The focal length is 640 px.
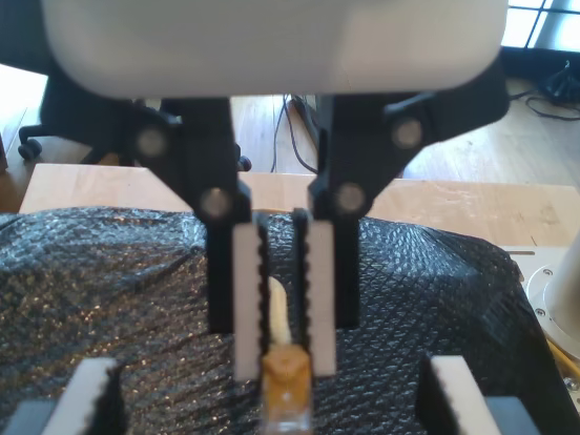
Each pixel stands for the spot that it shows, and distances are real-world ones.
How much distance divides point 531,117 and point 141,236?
2.181 m

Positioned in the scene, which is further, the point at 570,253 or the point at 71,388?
the point at 570,253

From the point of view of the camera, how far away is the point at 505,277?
522 mm

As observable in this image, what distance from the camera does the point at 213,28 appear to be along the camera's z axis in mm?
103

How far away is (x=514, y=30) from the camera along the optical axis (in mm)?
2561

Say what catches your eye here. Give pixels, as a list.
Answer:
- plug (286, 411)

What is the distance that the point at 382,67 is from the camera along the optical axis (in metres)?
0.109

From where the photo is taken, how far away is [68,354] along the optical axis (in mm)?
419

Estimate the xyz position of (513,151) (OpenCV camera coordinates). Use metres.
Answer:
(0.762, -0.224, 2.204)

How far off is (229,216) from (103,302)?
32.6 cm

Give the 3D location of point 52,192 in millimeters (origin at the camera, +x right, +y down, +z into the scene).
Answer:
(-238, -25, 644)

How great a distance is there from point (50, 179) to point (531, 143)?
1943mm

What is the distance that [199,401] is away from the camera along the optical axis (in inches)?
15.97

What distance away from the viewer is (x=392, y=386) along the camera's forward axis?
0.425m

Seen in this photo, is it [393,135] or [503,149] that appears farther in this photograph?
[503,149]

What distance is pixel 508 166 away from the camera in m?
2.139

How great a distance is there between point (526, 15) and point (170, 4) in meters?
2.699
